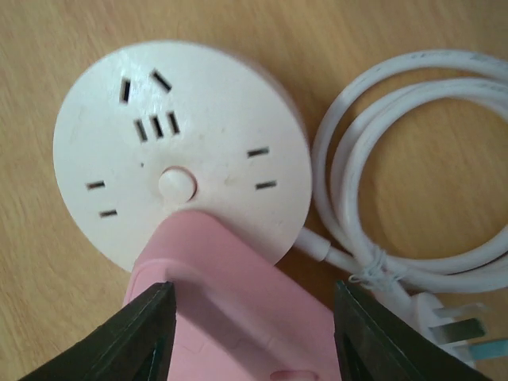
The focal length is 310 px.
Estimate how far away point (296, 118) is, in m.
0.11
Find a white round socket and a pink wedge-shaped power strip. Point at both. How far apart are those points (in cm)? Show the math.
White round socket: pixel (184, 107), depth ~ 10.5 cm
Pink wedge-shaped power strip: pixel (249, 325), depth ~ 9.9 cm
Difference in the image plane ~ 7.4 cm
Depth difference = 10.5 - 9.9 = 0.6 cm
Distance = sqrt(difference in the image plane**2 + depth difference**2) = sqrt(7.4**2 + 0.6**2) = 7.4 cm
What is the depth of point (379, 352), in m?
0.07
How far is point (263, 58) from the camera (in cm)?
14.8
